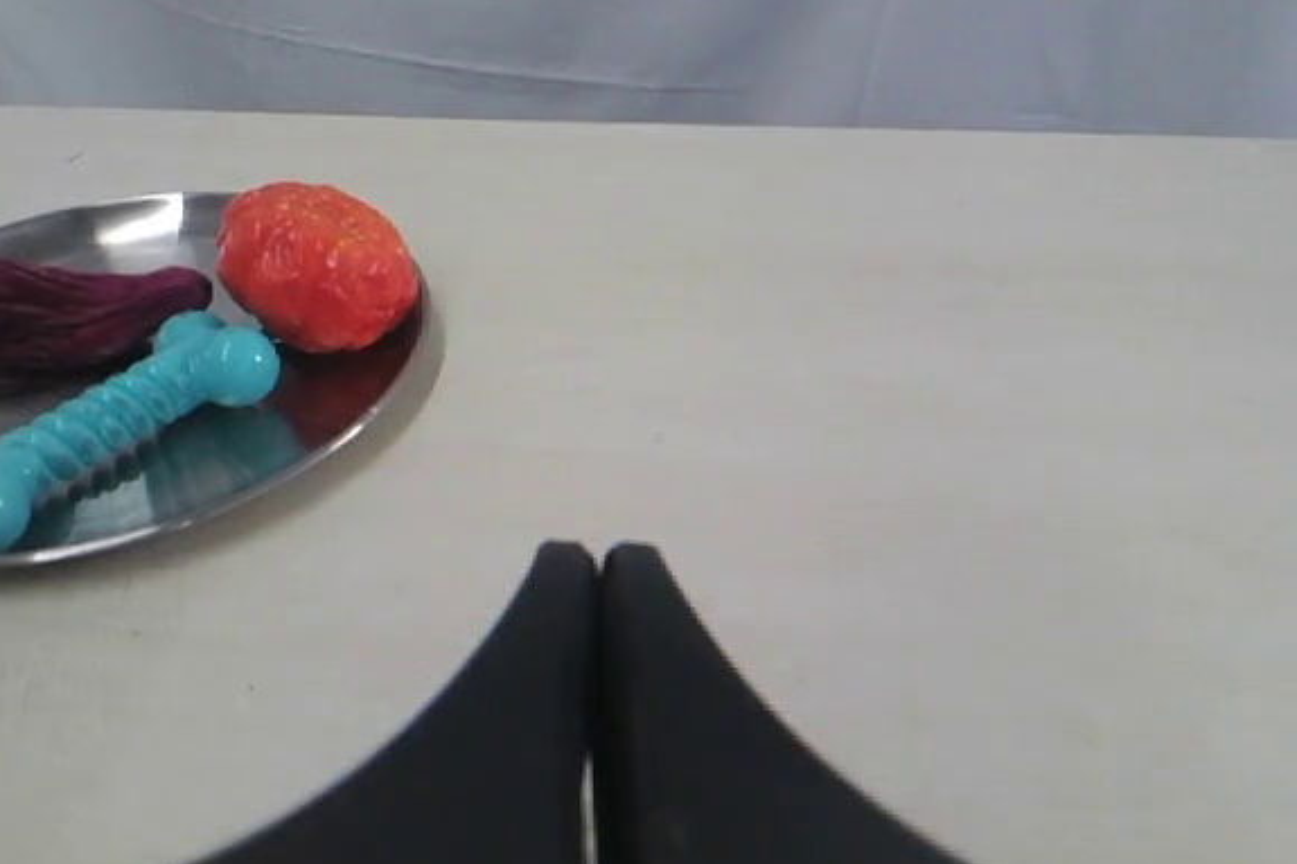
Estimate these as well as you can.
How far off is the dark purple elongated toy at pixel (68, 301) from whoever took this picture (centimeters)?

46.1 cm

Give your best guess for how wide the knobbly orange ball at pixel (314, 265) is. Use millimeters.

84 mm

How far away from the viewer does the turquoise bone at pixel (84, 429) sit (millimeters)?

407 mm

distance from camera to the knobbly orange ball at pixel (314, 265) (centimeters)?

46.3 cm

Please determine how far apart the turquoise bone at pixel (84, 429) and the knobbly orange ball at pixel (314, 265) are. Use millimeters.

110 mm

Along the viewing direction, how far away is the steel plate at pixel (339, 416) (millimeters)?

438 mm

